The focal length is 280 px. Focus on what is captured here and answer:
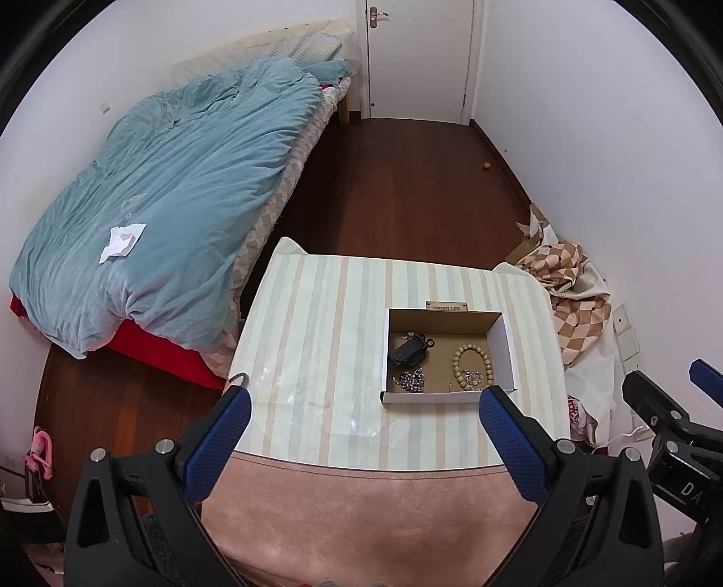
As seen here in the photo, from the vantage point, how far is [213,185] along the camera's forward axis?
481 millimetres

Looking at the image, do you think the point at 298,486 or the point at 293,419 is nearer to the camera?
the point at 298,486

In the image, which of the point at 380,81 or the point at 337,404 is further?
the point at 380,81

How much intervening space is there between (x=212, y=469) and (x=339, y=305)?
41.4 centimetres

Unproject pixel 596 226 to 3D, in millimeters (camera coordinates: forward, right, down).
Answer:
(737, 874, -300)

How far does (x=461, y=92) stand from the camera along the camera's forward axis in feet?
5.538

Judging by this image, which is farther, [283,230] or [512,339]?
[283,230]

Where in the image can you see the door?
[420,59]

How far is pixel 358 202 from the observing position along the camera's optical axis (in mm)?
1343

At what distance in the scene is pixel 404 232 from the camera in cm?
122.0

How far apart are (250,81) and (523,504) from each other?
2.058m

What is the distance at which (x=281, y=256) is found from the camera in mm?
546

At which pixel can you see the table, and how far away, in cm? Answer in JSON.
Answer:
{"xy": [316, 325], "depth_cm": 46.0}

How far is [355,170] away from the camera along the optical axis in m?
1.515

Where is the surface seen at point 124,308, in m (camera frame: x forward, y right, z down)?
(0.356, -0.423, 0.003)

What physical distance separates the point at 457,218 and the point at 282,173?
35.53 inches

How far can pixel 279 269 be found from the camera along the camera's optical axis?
52.6cm

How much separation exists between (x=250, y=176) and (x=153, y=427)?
94.2cm

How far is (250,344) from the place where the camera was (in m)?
0.443
